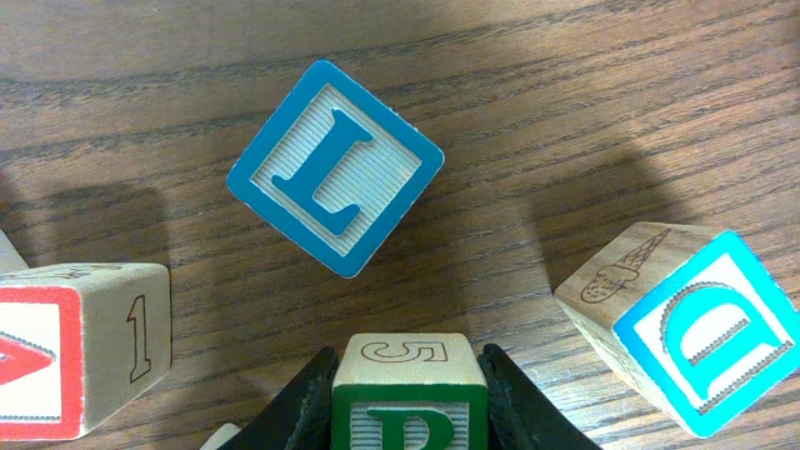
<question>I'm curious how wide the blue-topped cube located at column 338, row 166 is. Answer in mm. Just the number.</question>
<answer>30</answer>
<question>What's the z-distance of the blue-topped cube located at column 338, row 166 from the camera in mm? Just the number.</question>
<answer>74</answer>
